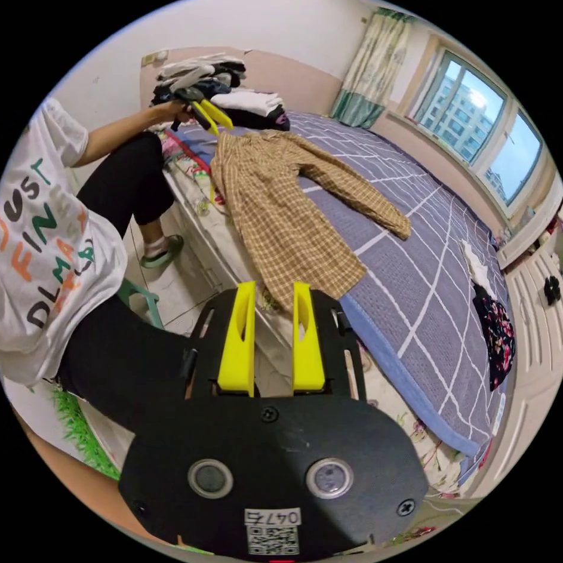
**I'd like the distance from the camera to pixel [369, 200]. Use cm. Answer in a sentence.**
Pixel [369, 200] sits 44 cm from the camera.

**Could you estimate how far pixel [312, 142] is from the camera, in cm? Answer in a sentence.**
Measured from the camera, pixel [312, 142] is 62 cm away.

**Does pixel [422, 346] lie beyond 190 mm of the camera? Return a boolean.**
true

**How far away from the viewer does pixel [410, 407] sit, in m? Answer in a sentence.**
From the viewpoint of this photo, pixel [410, 407] is 0.20 m away.

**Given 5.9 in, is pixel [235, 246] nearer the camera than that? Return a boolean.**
false

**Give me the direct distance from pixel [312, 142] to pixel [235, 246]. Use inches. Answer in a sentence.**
The distance of pixel [312, 142] from pixel [235, 246] is about 28 in.

